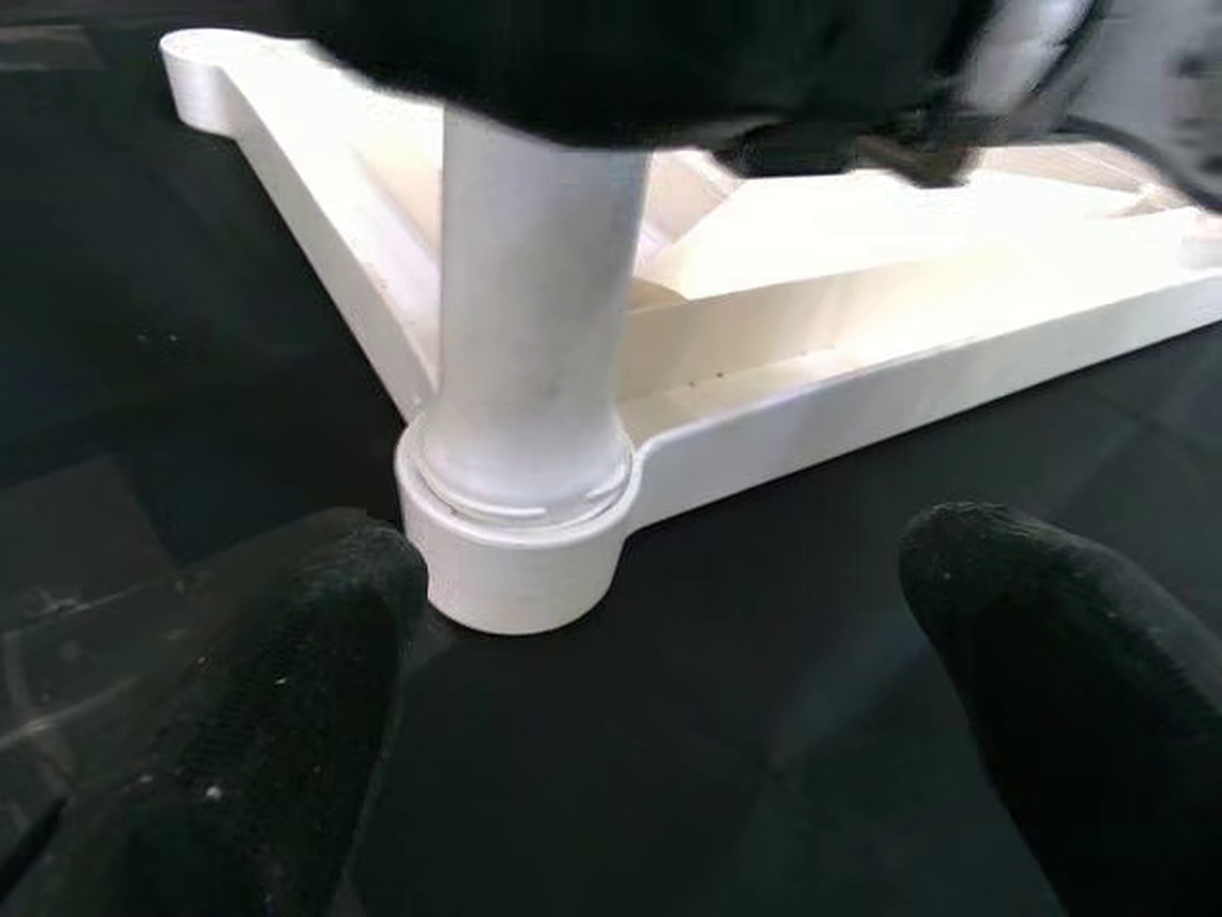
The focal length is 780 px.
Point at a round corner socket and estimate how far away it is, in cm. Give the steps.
Position in the image: (499, 577)
Endpoints: (405, 518), (618, 562)
Span in pixels = sqrt((618 - 405)^2 + (562 - 518)^2) = 217 px
Real span ≈ 5.3 cm
Depth = focal length * real span / span in pixels = 780 * 5.3 / 217 = 19.1 cm
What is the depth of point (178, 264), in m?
0.273
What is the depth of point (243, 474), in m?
0.212
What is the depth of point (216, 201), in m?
0.308
